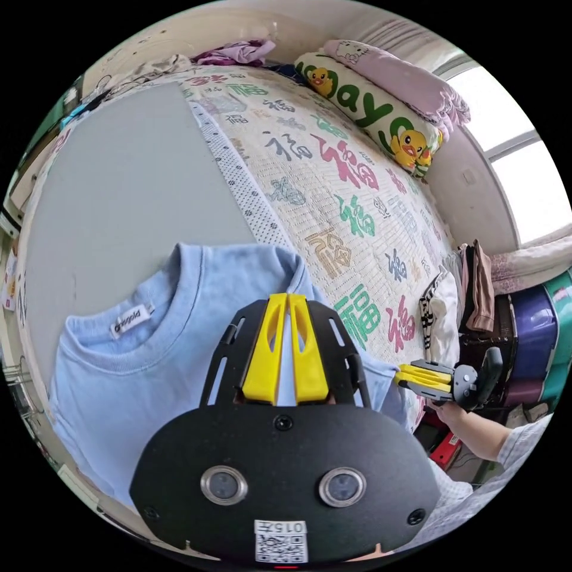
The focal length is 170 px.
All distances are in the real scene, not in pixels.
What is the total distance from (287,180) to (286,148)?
0.418ft

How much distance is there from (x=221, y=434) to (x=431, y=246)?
0.892 metres

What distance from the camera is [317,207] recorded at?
0.307m

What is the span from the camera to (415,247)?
18.54 inches

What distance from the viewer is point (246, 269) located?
0.212m

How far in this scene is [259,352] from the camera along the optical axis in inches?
3.08

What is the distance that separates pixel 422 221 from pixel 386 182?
0.281 meters

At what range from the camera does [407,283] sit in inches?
15.50

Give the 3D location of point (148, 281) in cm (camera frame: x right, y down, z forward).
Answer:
(-16.6, -1.2, 15.5)

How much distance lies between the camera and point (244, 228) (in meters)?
0.230

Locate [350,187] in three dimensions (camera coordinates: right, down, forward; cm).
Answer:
(16.0, -27.1, 37.3)

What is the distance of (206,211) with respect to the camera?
0.212m

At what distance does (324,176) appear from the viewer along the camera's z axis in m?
0.342

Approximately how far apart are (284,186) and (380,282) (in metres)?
0.285

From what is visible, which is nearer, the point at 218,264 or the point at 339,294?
the point at 218,264

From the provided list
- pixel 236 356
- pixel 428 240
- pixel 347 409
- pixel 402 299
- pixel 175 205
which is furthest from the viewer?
pixel 428 240

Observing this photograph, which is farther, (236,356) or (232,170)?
(232,170)

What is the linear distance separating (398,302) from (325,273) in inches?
8.97

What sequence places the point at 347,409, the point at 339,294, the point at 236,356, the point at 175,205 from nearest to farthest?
the point at 347,409, the point at 236,356, the point at 175,205, the point at 339,294

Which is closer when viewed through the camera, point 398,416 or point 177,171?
point 177,171

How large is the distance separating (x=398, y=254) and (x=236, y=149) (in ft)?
1.569

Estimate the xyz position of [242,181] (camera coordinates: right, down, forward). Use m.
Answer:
(-0.082, -0.194, 0.250)

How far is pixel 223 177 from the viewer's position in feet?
0.770
